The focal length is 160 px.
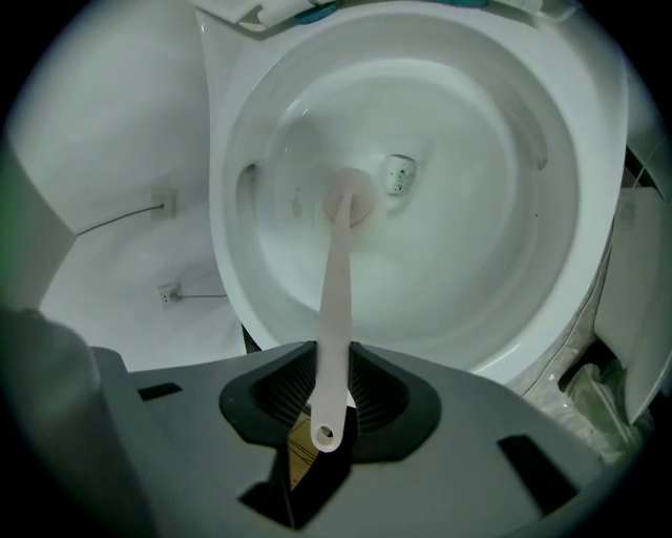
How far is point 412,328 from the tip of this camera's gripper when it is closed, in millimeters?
113

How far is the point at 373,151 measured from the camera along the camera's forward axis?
25.3cm

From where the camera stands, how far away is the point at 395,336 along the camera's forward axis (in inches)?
6.63

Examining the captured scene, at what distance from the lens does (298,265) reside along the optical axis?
224 millimetres

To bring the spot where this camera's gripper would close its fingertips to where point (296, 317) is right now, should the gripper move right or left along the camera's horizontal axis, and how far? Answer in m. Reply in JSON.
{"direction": "left", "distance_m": 0.043}

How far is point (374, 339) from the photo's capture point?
176mm

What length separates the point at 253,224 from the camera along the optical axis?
8.26 inches

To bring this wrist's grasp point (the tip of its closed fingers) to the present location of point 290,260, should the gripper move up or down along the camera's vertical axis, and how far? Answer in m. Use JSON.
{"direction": "up", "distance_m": 0.064}

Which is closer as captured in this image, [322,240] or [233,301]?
[233,301]

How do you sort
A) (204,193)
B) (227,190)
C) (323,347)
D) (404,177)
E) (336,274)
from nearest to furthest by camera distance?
(323,347) → (336,274) → (227,190) → (404,177) → (204,193)

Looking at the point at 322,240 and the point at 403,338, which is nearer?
the point at 403,338

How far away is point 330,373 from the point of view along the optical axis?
99 mm

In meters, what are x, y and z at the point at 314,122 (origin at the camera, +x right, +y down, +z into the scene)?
(-0.028, -0.207, 0.178)

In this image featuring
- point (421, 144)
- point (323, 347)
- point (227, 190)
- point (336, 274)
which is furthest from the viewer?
point (421, 144)

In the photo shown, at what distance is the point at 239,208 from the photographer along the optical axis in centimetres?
18.4

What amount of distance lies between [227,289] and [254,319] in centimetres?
5.6

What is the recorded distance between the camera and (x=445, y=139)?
0.14 m

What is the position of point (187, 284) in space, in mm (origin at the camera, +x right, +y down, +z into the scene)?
(-609, 70, 515)

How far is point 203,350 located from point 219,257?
812mm

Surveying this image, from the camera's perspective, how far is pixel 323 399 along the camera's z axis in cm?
9.5

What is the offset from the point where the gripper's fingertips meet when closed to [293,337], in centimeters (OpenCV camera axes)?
(-4.1, 3.0, 6.8)

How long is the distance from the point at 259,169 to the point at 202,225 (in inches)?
21.15

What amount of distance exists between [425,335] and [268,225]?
9.75 inches

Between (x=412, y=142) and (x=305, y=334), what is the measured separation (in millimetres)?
330

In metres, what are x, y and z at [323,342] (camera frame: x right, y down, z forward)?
(-0.007, 0.053, 0.107)

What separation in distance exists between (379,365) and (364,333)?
0.12m

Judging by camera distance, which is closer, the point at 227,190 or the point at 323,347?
the point at 323,347
